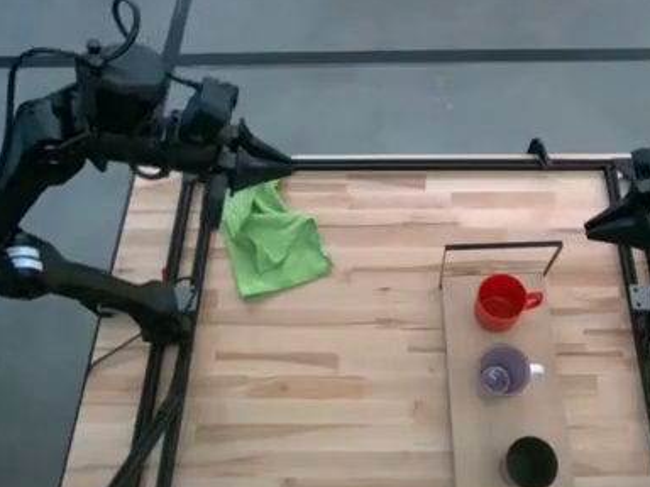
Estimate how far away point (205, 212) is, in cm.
54.5
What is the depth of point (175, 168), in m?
0.580
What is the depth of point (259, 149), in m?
0.620
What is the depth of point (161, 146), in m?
0.559
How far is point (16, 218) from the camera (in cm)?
59.5
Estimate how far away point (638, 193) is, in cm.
62.0
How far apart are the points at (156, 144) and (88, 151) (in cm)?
6.3
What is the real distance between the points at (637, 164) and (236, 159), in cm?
46.3
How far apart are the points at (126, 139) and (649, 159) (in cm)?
54.3
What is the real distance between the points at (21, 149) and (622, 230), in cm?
62.2
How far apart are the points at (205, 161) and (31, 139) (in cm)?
15.7
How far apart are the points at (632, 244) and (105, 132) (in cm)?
57.9
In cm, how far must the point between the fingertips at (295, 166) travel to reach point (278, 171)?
2.4
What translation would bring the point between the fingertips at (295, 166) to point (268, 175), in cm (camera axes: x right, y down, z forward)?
-2.8, 1.2, -1.7
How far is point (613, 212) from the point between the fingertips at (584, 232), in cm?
4.0
